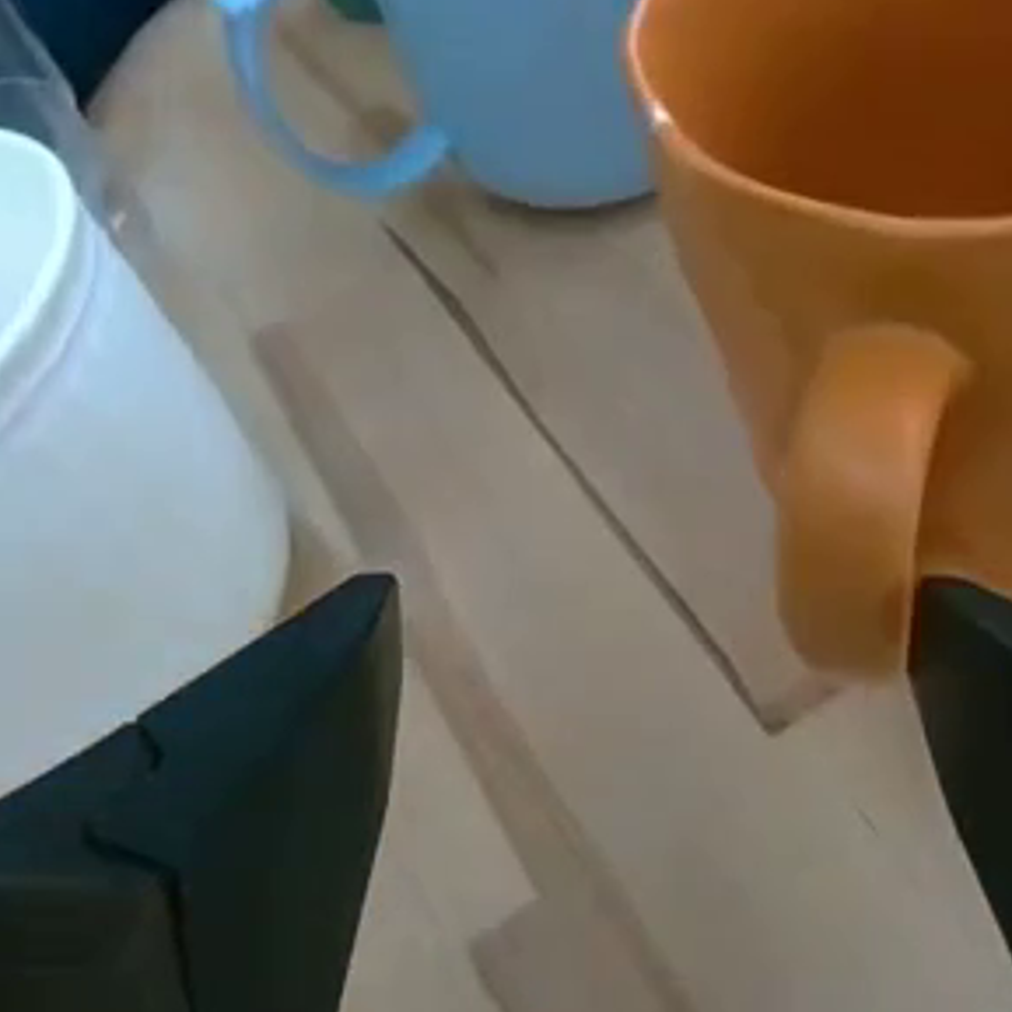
Give me a length estimate for the handle at (891, 376). (Unit: meters)
Around 0.037 metres
Can I get the width of the handle at (891, 376) in meters?
Around 0.014 metres
Camera distance of the handle at (891, 376) in meters?
Around 0.116 metres
